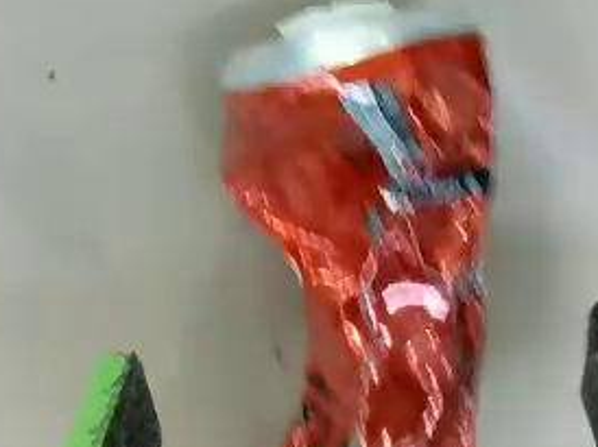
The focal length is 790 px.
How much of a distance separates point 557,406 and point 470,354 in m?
0.064

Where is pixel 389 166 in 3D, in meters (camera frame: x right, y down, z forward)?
(0.015, -0.009, 0.131)

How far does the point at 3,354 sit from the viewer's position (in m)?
0.190

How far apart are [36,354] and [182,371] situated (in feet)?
0.122

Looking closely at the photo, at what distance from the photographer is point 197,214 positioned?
18.1 cm

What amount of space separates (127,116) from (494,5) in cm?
8.7

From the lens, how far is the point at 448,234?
137 mm

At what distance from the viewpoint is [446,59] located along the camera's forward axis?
0.425 feet

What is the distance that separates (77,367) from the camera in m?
0.191

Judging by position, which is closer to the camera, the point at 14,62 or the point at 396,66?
the point at 396,66

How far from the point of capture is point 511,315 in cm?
18.9

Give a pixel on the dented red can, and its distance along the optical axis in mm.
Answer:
[378, 330], 140 mm

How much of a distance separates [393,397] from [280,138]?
0.052 meters

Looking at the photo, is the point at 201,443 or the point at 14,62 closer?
the point at 14,62

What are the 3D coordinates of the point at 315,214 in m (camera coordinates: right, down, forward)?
(0.003, -0.001, 0.138)

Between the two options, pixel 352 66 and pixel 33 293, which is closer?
pixel 352 66

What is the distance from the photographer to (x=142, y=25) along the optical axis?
0.169 meters

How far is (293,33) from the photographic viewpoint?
0.131 meters
